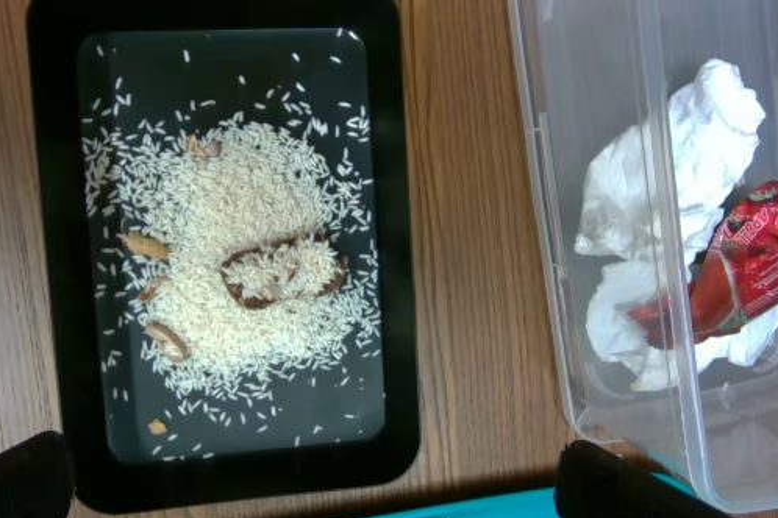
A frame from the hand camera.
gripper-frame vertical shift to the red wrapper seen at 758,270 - 0.054 m down
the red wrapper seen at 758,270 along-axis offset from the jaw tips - 0.204 m
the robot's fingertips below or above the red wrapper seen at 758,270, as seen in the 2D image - below
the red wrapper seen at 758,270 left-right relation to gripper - right
